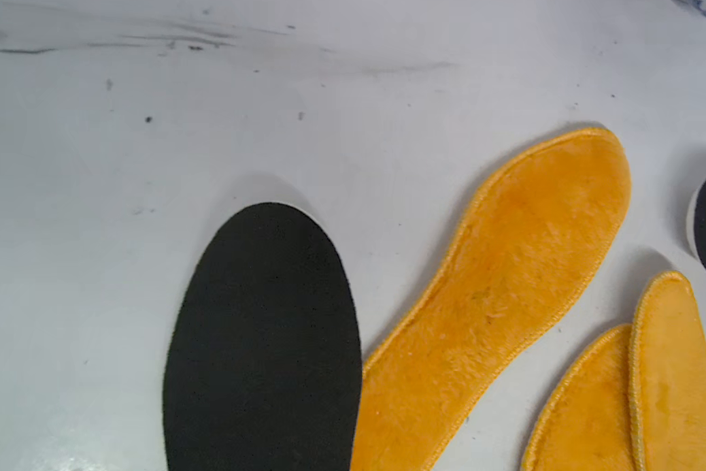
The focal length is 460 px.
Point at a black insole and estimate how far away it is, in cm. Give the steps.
Position in the image: (264, 359)
Edge pixels: (165, 441), (351, 449)
Span in the image = √((351 - 165)² + (449 - 441)²) = 186 px
Actual span ≈ 7.6 cm
Depth = focal length × actual span / span in the image = 460 × 7.6 / 186 = 18.8 cm
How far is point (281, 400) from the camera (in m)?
0.193
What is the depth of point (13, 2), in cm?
16.1
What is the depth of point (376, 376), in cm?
21.2
